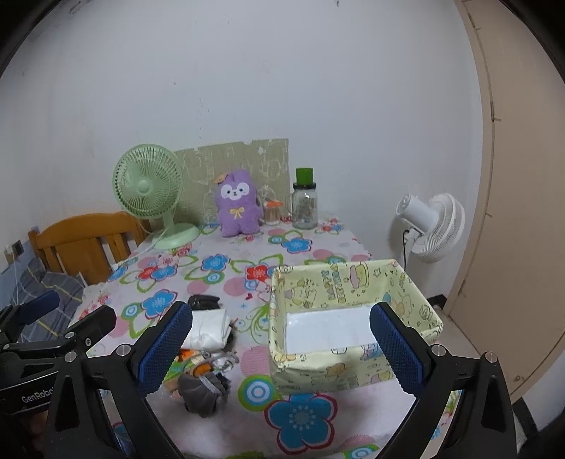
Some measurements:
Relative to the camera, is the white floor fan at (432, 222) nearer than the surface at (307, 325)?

no

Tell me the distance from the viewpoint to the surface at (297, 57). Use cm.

It's roughly 55.0cm from the lens.

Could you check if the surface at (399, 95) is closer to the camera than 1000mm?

yes

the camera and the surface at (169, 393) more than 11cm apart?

yes

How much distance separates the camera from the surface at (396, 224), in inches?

Roughly 34.1in.

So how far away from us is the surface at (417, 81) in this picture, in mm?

Estimated at 587mm.

